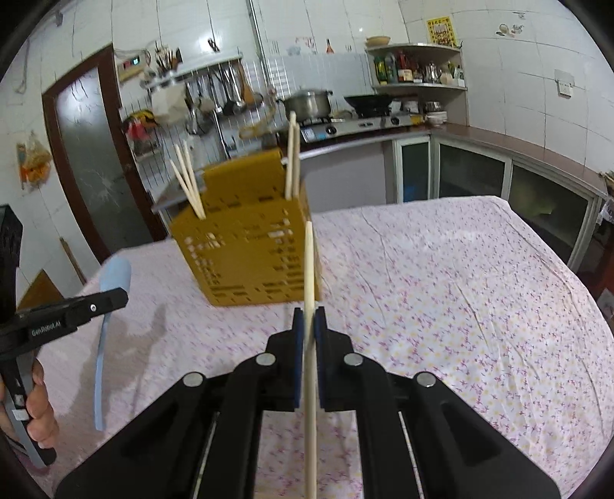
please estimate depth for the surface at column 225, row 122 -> approx. 119.0cm
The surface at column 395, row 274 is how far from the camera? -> approx. 28.0cm
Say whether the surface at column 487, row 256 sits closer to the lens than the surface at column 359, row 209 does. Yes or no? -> yes
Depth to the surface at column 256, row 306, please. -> approx. 28.3cm
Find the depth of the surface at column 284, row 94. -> approx. 126.4cm
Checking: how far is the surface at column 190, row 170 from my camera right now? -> approx. 26.9cm
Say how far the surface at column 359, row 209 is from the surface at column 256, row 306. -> approx. 26.7cm
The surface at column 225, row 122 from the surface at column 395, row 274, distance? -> approx. 134.6cm
